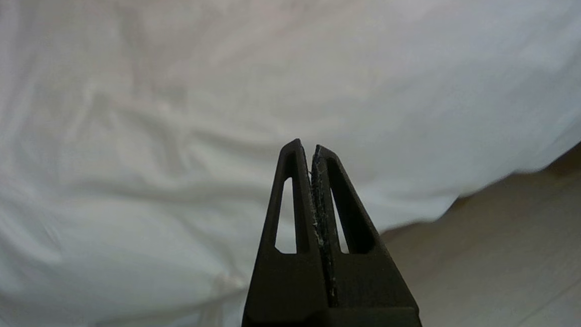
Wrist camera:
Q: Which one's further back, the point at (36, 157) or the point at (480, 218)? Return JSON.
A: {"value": "point at (480, 218)"}
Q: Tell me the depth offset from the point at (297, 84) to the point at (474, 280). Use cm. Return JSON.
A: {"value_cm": 41.0}
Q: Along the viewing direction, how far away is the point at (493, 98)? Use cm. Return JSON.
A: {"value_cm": 45.5}
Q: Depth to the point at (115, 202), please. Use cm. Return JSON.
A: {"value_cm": 33.6}
